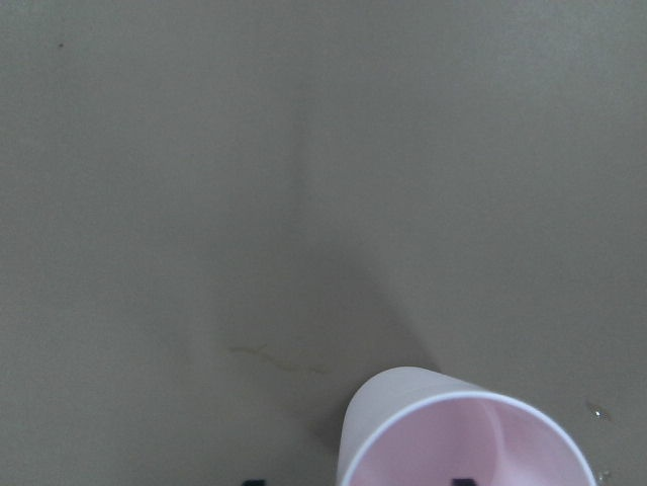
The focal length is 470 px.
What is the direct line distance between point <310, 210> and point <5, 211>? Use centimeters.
13.5 centimeters
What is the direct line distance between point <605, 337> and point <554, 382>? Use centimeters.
3.2 centimeters
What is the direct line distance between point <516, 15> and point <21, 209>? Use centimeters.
24.4 centimeters
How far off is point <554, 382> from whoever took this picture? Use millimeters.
218 millimeters
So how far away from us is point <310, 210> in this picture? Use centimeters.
21.5 centimeters
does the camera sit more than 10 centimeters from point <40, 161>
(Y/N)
Y
